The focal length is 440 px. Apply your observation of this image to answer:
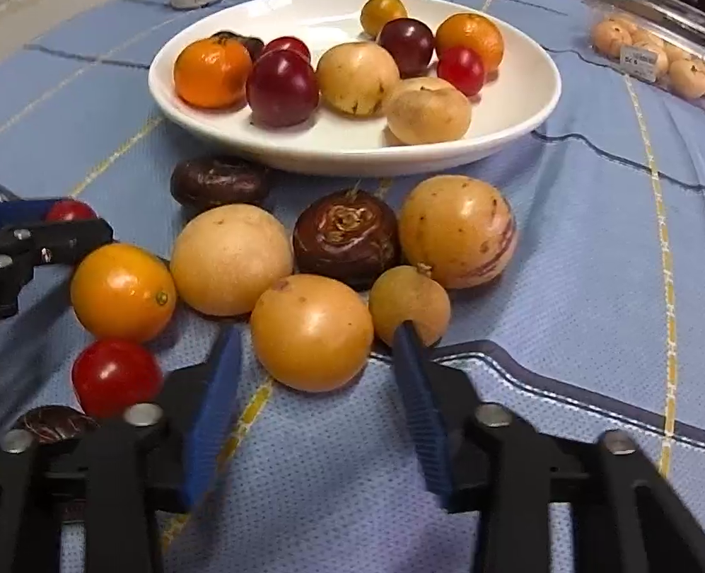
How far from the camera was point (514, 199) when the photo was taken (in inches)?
8.07

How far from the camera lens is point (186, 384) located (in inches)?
3.58

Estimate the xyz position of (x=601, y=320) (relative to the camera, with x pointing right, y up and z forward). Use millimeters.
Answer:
(104, -18, 161)

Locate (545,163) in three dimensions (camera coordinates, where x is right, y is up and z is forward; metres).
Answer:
(0.111, 0.066, 0.223)

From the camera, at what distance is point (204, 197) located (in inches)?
6.66

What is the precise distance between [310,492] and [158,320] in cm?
7.6

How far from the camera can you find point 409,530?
0.117m

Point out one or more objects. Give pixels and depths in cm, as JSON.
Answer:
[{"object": "tan round fruit", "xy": [310, 331], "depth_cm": 13.0}]

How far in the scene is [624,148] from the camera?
0.236m

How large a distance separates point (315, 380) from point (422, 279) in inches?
1.93

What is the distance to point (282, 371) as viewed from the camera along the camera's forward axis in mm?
132

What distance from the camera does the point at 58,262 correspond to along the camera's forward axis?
0.473ft

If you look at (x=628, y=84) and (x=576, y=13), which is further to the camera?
(x=576, y=13)

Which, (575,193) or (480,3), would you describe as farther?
(480,3)

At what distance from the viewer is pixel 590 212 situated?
19.7cm

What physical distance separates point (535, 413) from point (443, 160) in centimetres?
10.7

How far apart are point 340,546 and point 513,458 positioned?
0.071 meters
